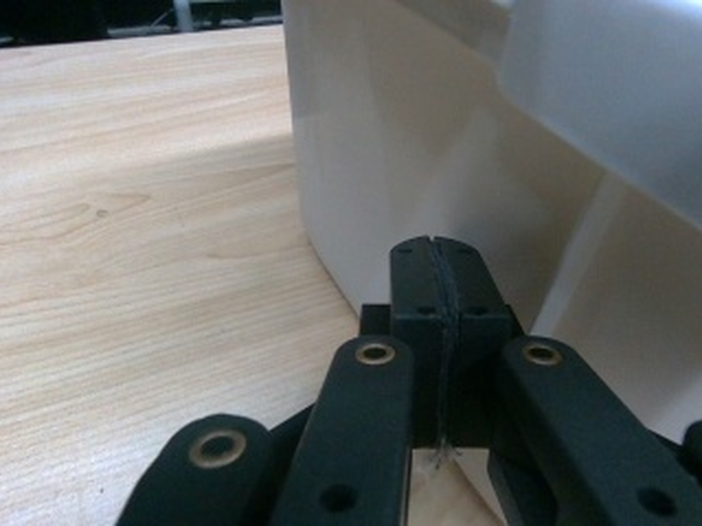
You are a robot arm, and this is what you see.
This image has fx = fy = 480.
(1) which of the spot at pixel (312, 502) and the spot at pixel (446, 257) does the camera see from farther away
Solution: The spot at pixel (446, 257)
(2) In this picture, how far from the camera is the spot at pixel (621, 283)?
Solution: ~0.073 metres
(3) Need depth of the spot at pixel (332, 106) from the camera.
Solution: ~0.138 metres
